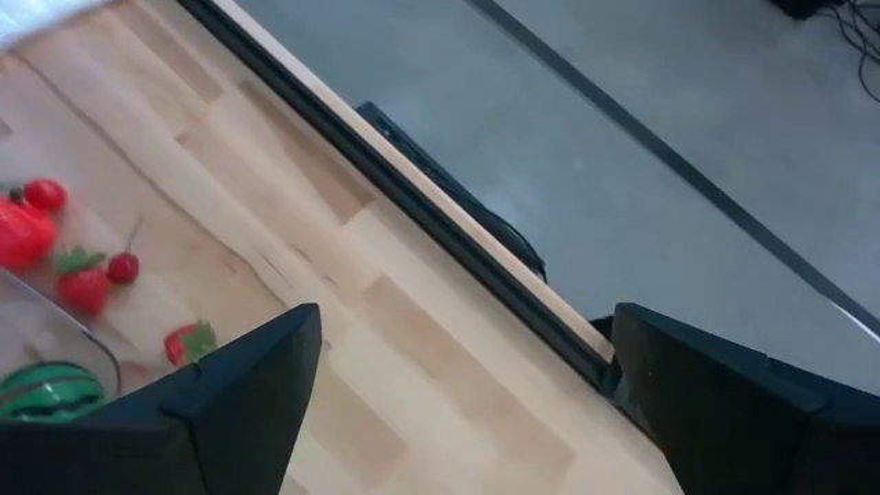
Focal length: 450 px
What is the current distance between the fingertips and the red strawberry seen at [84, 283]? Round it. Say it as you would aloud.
Fourteen inches.
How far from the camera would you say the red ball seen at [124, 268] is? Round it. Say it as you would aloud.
Thirteen inches.
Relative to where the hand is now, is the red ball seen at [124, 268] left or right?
Left.
